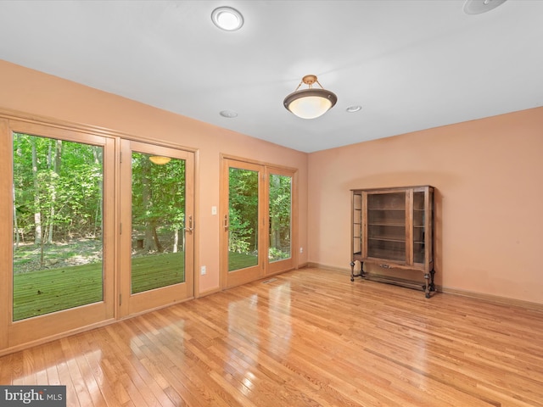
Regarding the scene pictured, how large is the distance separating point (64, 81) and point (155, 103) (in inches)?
34.9

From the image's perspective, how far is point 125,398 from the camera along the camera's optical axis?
1.68 metres

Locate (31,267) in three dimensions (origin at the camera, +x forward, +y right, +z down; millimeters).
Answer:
(2352, -2340, 625)

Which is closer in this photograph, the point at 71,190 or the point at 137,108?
the point at 71,190

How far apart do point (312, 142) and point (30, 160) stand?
4.06 metres

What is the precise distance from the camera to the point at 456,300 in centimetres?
352

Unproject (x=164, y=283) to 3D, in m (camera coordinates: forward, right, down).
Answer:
(3.28, -1.46, 1.09)

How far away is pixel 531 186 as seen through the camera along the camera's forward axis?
3.25 metres

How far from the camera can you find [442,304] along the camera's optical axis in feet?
11.0

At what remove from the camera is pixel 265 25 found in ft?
5.74

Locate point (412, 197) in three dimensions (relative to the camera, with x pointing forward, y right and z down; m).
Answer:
(3.82, 2.24, -0.09)

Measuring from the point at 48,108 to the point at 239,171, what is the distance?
2519mm

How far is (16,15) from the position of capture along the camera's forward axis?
1.68 metres

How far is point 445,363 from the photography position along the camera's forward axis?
2068 millimetres

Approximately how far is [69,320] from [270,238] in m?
3.14

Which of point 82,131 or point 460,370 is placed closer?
point 460,370

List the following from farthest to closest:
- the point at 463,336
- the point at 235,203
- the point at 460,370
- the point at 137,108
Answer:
the point at 235,203 → the point at 137,108 → the point at 463,336 → the point at 460,370

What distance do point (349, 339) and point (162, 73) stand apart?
10.7 ft

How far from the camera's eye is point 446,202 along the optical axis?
388 cm

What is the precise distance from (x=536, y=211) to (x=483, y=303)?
4.68 ft

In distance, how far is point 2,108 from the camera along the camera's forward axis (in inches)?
85.2

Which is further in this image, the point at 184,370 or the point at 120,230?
the point at 120,230

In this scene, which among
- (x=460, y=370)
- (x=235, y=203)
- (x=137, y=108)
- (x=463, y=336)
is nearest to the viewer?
(x=460, y=370)
